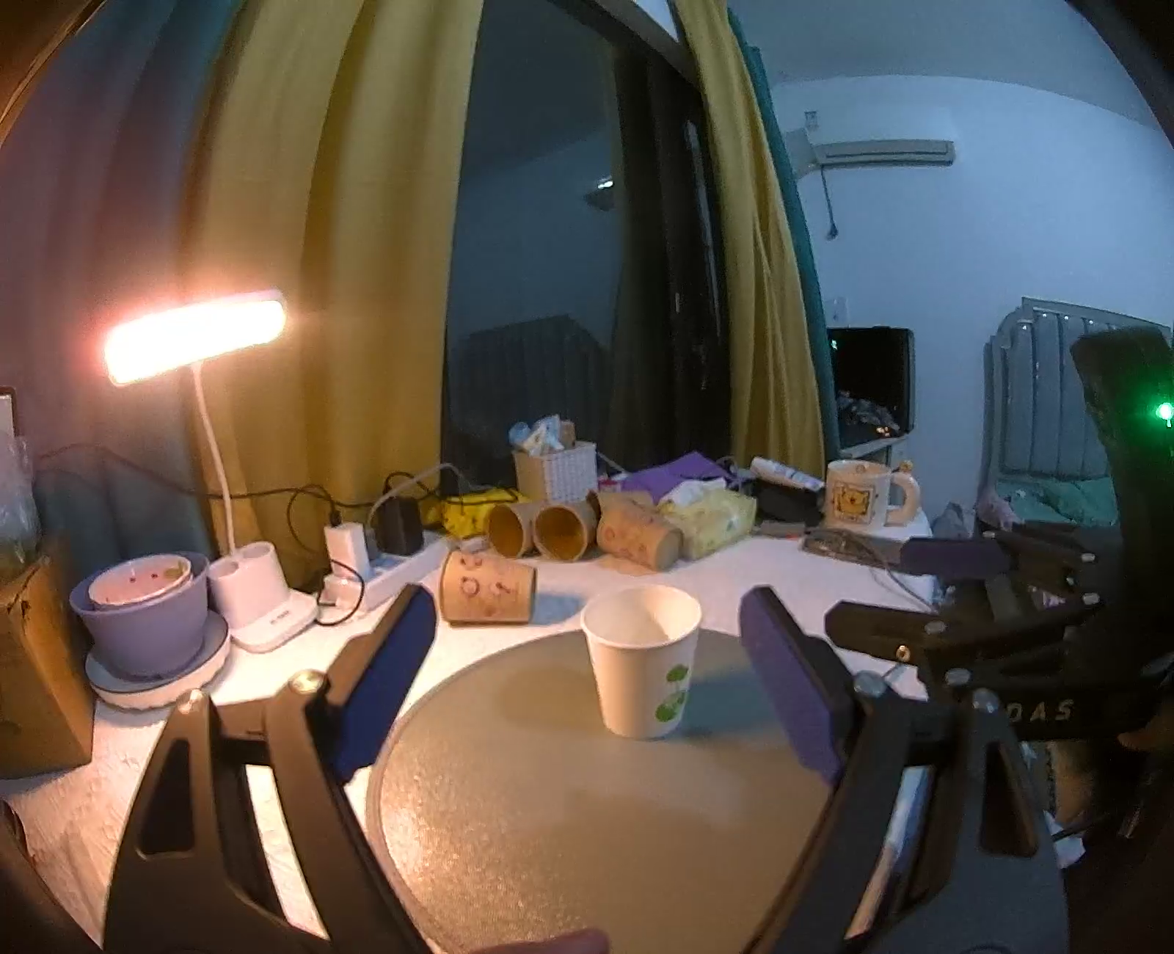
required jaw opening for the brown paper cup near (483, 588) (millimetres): 88
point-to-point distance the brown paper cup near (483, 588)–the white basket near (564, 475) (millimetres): 286
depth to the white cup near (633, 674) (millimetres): 226
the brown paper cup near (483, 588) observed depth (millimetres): 387
